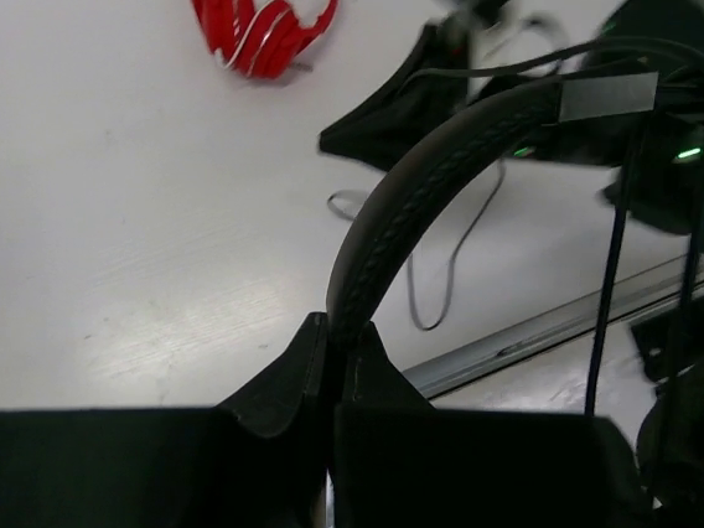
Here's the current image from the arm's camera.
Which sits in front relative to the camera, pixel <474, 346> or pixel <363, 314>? pixel <363, 314>
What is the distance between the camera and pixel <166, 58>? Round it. 23 in
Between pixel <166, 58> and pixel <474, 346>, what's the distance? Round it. 20 in
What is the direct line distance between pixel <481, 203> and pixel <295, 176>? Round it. 9 in
